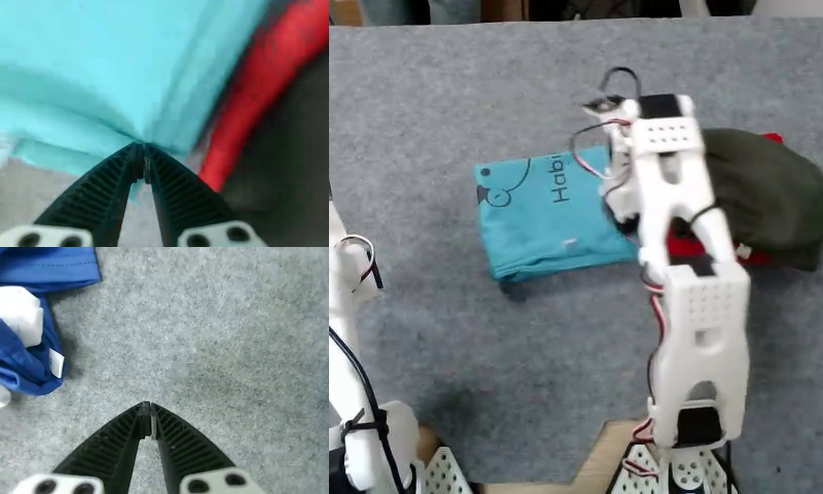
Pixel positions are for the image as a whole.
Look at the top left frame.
Would you say the red shirt at (245,114) or pixel (143,244) is farther from the camera?
Answer: pixel (143,244)
Any idea how far pixel (270,93) is from the red shirt at (245,114), in cm?
Answer: 1.5 cm
Which sits in front relative to the camera, pixel (60,209) or pixel (270,93)?
Answer: pixel (60,209)
What's the distance from my viewpoint to pixel (211,57), in cm?
Answer: 11.9 cm
Looking at this photo, what's the depth of pixel (142,89), in cm?
Answer: 12.8 cm
What is the depth value of pixel (181,19), in cm?
Answer: 11.0 cm
how far away is pixel (177,19) from the camera in this shot
(in cm)
Answer: 11.0 cm
